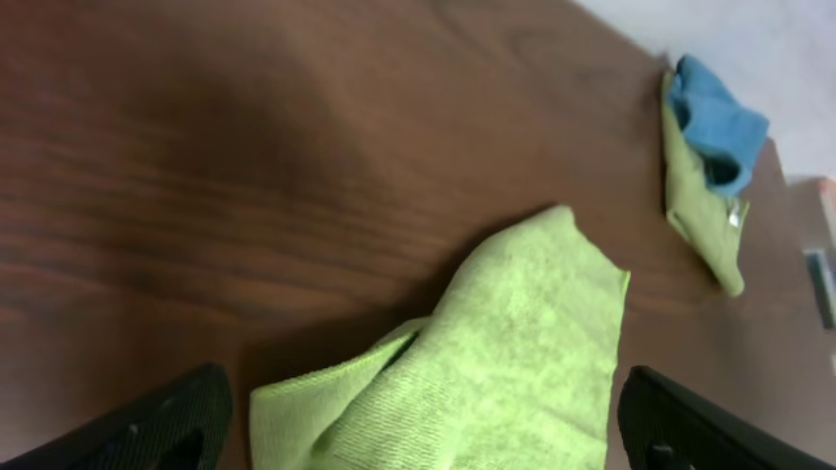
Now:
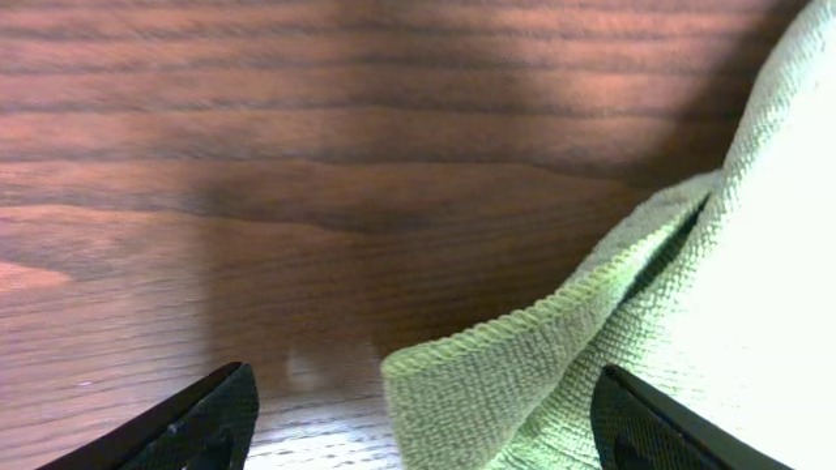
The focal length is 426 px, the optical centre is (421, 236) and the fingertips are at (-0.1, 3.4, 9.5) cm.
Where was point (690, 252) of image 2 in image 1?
[413, 350]
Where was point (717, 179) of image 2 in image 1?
[429, 319]
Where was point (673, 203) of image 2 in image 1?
[408, 327]
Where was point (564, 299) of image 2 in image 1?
[354, 364]
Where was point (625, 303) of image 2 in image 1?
[382, 371]
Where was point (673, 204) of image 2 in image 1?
[408, 327]
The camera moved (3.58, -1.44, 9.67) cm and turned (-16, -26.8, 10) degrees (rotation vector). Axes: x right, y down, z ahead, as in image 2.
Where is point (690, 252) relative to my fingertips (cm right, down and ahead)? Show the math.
Match in image 1: (413, 350)
Lens distortion: small
Without the rotation = (413, 350) rotated by (16, 26.8, -10) degrees = (635, 214)
Parallax in x = 635 - 690 = -55 px
Pixels from centre = 635 - 421 = 214 px
Depth = (focal length * move right - pixels from centre * move ahead) / parallax = (426 * 3.58 - 214 * 9.67) / (-55) = (1525.08 - 2069.38) / (-55) = -544.3 / (-55) = 9.9 cm
Right of the camera = (x - centre x) * depth / focal length = (690 - 421) * 9.9 / 426 = 6.3 cm
Down from the camera = (y - centre y) * depth / focal length = (252 - 236) * 9.9 / 426 = 0.4 cm
From the fingertips = (right, down, depth) - fingertips = (6.3, 0.4, 9.9) - (-0.1, 3.4, 9.5) = (6.4, -3.0, 0.4) cm
Between the fingers? no
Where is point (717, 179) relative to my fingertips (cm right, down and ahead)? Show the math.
Match in image 1: (429, 319)
Lens distortion: small
Without the rotation = (429, 319) rotated by (16, 26.8, -10) degrees = (651, 178)
Parallax in x = 651 - 717 = -66 px
Pixels from centre = 651 - 421 = 230 px
Depth = (focal length * move right - pixels from centre * move ahead) / parallax = (426 * 3.58 - 230 * 9.67) / (-66) = (1525.08 - 2224.1) / (-66) = -699.02 / (-66) = 10.6 cm
Right of the camera = (x - centre x) * depth / focal length = (717 - 421) * 10.6 / 426 = 7.4 cm
Down from the camera = (y - centre y) * depth / focal length = (179 - 236) * 10.6 / 426 = -1.4 cm
From the fingertips = (right, down, depth) - fingertips = (7.4, -1.4, 10.6) - (-0.1, 3.4, 9.5) = (7.5, -4.8, 1.1) cm
Between the fingers? no
